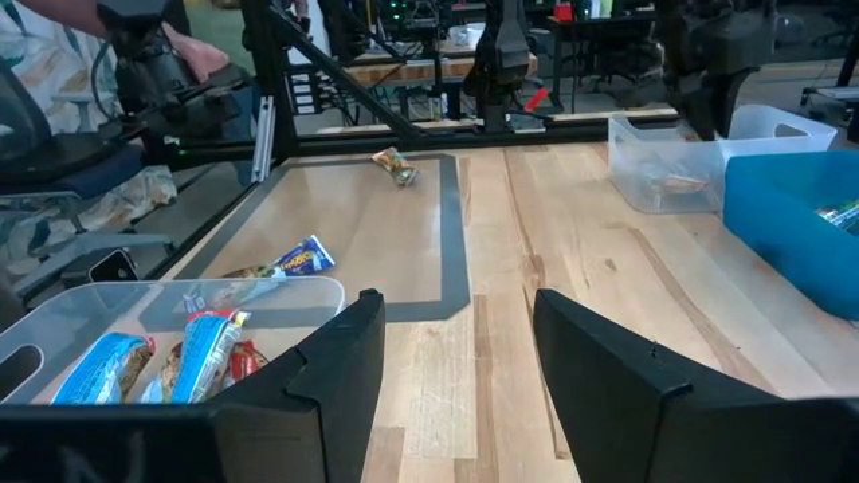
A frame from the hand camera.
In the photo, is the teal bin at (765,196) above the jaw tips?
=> yes
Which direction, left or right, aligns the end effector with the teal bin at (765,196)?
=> right
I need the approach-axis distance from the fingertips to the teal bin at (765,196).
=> 26.8cm
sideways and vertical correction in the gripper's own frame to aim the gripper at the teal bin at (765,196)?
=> right 28.2cm, down 4.0cm
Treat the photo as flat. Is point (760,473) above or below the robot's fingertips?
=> below
